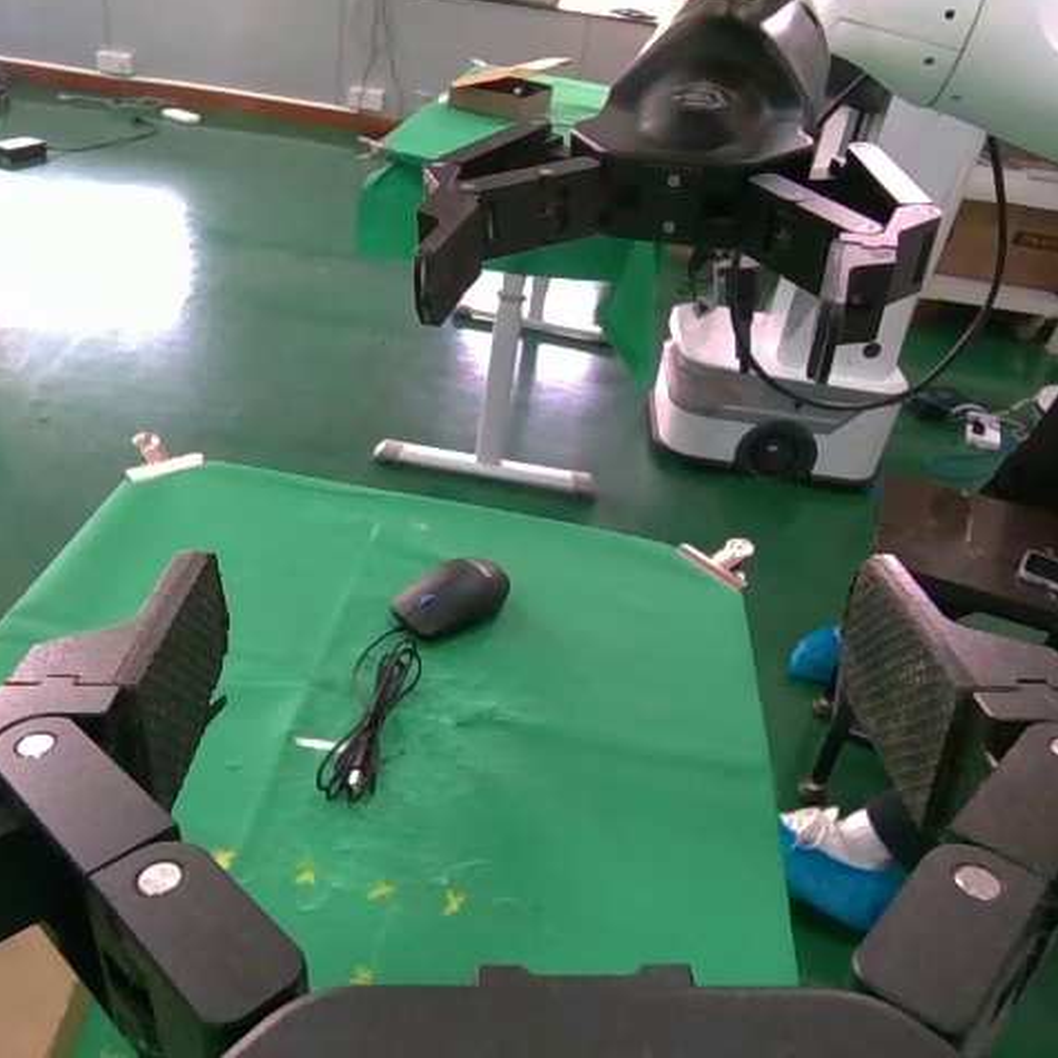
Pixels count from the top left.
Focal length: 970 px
What's the end-to-end length of the black mouse?
about 0.096 metres
Compute the depth of the black mouse in camera coordinates.
about 0.764 metres
Determine the physical width of the black mouse.
about 0.057 metres
